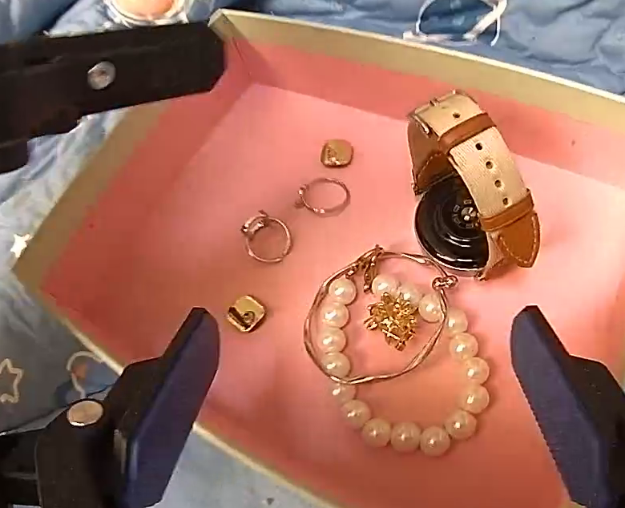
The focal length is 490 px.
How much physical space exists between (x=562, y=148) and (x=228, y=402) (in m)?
0.158

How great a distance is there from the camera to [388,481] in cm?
14.8

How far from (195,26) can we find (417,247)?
0.113 metres

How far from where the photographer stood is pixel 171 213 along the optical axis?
22.0 cm

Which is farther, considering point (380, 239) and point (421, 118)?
point (380, 239)

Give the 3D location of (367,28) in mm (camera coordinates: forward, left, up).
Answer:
(244, -28, 121)

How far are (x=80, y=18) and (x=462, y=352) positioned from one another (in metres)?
0.270

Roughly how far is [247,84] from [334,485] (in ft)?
0.630

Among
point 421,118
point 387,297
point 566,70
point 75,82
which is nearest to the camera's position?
point 75,82

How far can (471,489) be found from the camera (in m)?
0.140

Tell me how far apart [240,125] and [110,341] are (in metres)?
0.119

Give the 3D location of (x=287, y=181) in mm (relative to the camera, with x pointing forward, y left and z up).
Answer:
(212, 11, 31)

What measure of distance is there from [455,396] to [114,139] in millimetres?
161

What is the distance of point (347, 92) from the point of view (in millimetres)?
212

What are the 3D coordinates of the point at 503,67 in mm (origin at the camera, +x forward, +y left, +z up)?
(151, -65, 63)

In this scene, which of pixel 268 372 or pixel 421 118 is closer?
pixel 421 118

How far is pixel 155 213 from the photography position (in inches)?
8.69

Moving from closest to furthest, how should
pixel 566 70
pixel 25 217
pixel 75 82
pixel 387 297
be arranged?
pixel 75 82
pixel 387 297
pixel 566 70
pixel 25 217

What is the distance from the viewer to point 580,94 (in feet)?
0.464

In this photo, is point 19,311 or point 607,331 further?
point 19,311

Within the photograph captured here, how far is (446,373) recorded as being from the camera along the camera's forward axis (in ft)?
0.522

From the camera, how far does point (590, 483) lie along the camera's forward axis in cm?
6.6

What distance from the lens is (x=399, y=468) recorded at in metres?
0.149
